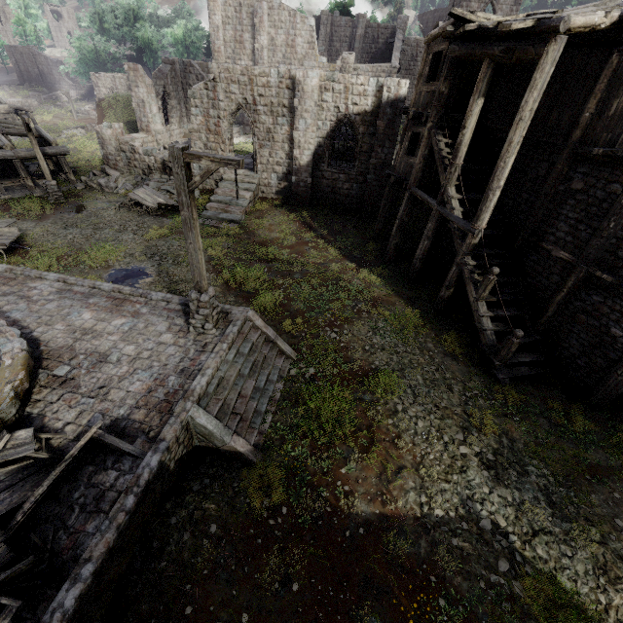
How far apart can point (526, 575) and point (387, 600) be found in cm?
295

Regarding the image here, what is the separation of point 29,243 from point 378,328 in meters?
17.3

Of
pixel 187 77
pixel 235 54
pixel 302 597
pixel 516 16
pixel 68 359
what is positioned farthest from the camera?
pixel 235 54

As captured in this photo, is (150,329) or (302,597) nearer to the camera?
(302,597)

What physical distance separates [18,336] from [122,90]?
51135 mm

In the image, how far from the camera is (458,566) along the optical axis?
636 cm

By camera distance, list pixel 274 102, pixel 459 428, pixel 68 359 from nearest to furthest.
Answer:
1. pixel 68 359
2. pixel 459 428
3. pixel 274 102

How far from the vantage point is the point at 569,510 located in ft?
23.8

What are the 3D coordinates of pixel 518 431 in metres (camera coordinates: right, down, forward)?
(5.95, 3.46, 8.95)

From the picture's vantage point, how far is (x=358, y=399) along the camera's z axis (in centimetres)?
945

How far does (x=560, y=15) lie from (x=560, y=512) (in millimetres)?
12095

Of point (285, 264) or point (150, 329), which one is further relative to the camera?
point (285, 264)

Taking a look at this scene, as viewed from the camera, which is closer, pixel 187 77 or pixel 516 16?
pixel 516 16

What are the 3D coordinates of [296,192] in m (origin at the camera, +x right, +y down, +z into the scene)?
(-1.04, -8.22, 21.48)

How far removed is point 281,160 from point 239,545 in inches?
816

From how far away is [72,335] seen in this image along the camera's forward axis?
8547 millimetres

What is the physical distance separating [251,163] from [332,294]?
16.1m

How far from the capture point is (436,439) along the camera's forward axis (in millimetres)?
8578

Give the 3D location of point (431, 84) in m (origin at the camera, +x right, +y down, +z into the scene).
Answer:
(5.00, -9.45, 12.95)

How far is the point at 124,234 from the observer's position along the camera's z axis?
17.0 metres

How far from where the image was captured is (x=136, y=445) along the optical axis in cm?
627

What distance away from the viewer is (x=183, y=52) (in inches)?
2571

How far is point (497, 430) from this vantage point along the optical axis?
29.3 ft
